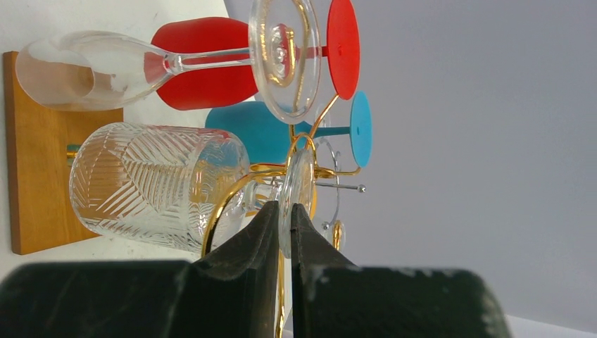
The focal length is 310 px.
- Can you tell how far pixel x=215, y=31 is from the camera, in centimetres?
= 25.0
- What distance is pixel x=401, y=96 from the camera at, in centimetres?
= 61.6
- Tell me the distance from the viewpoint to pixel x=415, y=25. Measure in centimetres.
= 52.8
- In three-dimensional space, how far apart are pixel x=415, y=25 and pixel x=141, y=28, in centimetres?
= 45.0
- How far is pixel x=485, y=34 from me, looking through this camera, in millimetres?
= 497
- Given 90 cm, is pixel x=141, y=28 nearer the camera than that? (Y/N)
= Y
